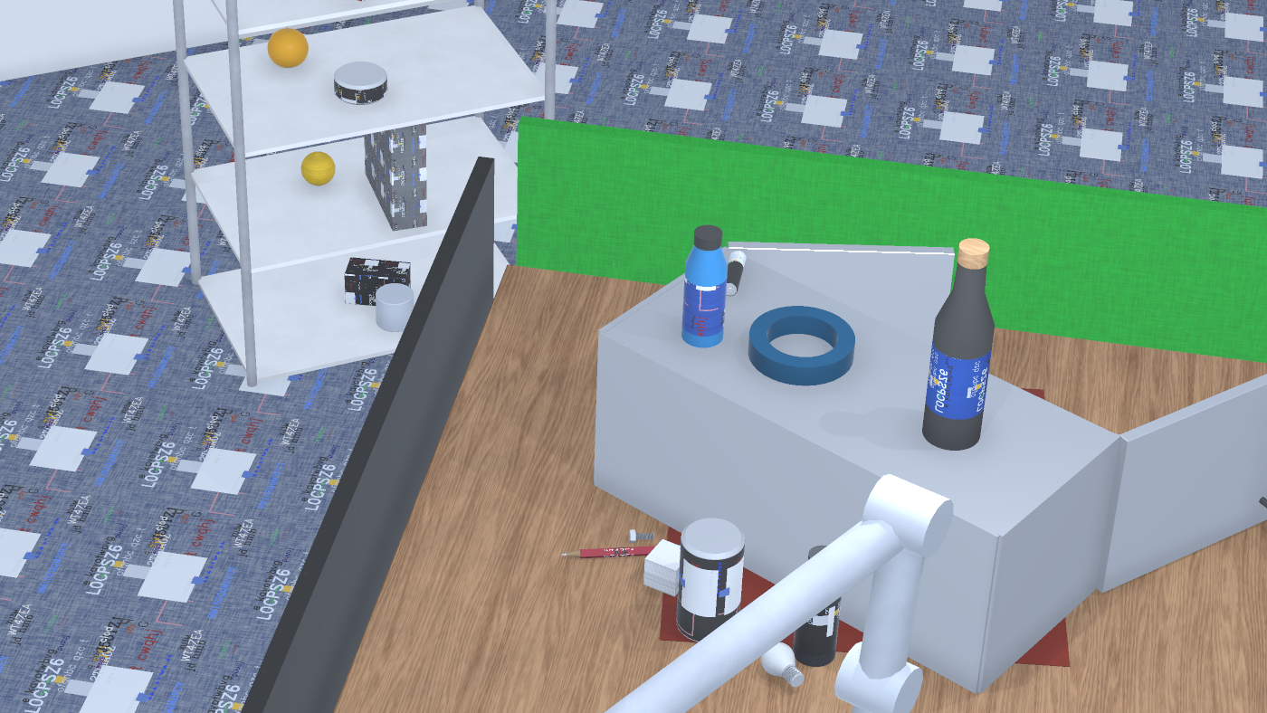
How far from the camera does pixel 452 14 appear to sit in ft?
15.813

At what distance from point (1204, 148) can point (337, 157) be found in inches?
65.58

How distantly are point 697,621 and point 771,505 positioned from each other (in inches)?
5.90

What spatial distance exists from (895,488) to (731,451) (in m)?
0.474

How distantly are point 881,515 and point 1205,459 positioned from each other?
2.060ft

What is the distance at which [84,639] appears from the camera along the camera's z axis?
418.4cm

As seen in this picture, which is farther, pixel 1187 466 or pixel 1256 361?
pixel 1256 361

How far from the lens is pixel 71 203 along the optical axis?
5120 mm

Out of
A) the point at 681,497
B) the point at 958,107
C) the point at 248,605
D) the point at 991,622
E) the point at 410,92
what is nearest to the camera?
the point at 991,622

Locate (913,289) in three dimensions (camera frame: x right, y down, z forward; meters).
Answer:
(0.318, -0.076, 3.269)

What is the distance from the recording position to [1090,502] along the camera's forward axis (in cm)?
298.2

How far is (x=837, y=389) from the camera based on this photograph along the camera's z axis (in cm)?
302.4

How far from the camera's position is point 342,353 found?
476.5 cm

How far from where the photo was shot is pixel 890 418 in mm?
2986

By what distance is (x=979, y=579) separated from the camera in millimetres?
2877

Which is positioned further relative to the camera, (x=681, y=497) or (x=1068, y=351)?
(x=1068, y=351)

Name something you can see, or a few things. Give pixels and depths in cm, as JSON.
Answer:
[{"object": "battery", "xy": [735, 271], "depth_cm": 316.4}]

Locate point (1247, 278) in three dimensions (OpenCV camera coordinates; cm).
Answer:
(75.0, -9.6, 351.2)
